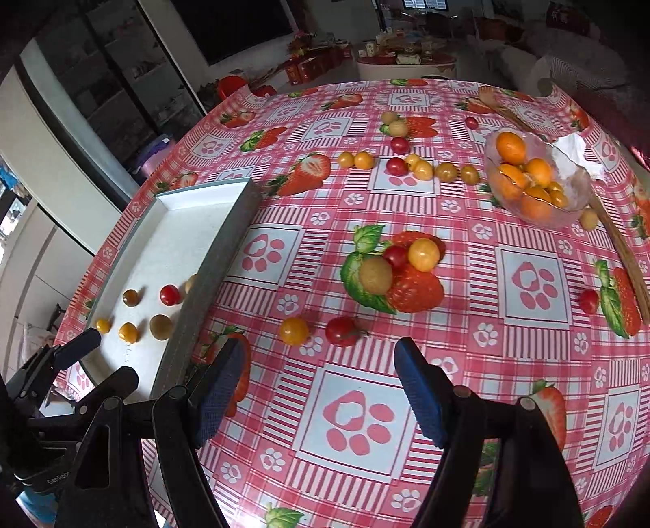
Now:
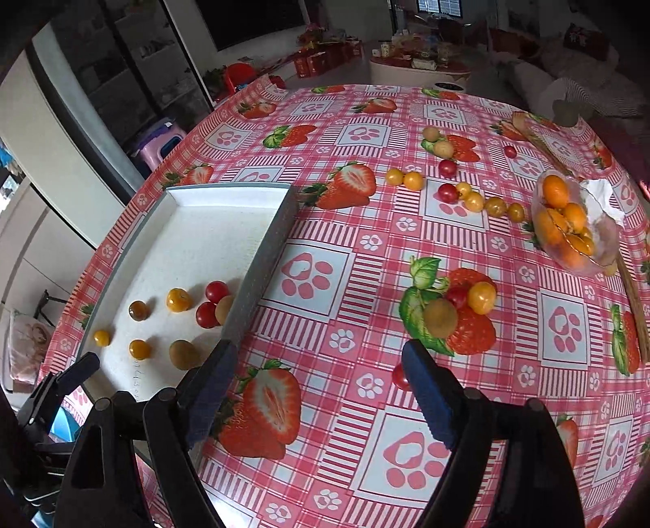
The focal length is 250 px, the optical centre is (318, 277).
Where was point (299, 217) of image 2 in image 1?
[262, 205]
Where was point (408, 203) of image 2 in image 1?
[359, 181]
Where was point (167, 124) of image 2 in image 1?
[165, 140]
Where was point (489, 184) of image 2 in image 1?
[445, 154]
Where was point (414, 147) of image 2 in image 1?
[372, 132]
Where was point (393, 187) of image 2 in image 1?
[346, 169]
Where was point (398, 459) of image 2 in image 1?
[338, 419]
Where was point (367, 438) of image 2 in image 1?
[307, 395]
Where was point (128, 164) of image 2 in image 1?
[130, 180]
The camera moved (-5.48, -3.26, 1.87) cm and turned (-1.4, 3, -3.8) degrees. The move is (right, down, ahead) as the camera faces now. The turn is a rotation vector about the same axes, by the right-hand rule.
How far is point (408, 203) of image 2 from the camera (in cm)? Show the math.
Same point in image 1: (359, 181)
Lens distortion: too large to triangulate
Depth ≈ 23.7 cm
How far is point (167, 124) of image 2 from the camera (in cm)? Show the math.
Same point in image 1: (165, 140)
Lens distortion: too large to triangulate
Depth ≈ 99.1 cm
